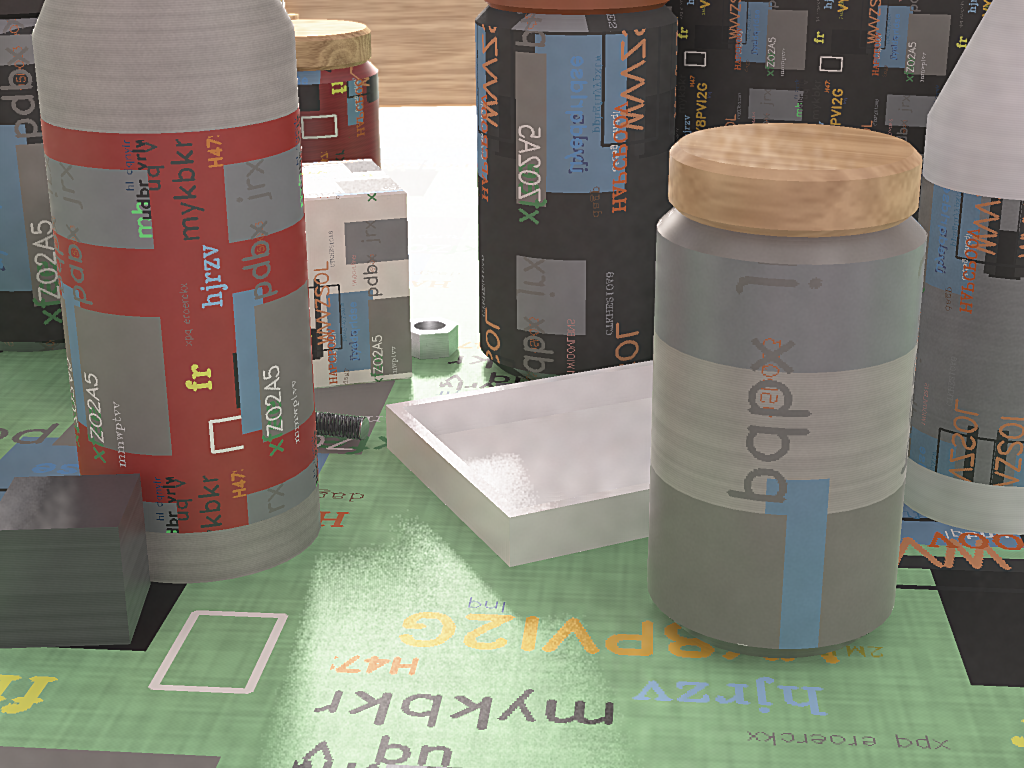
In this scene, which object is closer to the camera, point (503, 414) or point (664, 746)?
point (664, 746)

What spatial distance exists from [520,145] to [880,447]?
212 mm

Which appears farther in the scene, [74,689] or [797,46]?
[797,46]

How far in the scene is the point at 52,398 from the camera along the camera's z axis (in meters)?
0.56

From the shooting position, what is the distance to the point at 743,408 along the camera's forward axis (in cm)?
35.7

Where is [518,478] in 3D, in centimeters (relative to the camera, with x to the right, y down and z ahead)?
(0.2, 2.9, 47.9)

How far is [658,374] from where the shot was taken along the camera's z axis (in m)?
0.38

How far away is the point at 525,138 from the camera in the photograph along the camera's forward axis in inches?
20.98

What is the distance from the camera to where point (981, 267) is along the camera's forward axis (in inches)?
16.74

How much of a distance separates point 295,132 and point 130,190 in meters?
0.05

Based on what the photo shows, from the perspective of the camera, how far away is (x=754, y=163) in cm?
34.6

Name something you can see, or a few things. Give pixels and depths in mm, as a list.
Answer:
- block (72, 560): 383 mm
- nut (433, 338): 590 mm

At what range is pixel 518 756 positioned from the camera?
0.34 m

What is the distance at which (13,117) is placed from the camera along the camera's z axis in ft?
1.86

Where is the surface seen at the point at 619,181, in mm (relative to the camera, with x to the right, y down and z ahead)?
(37, -69, 536)

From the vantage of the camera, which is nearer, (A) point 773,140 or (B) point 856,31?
(A) point 773,140

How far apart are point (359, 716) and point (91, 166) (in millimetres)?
149

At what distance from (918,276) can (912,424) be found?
108 mm
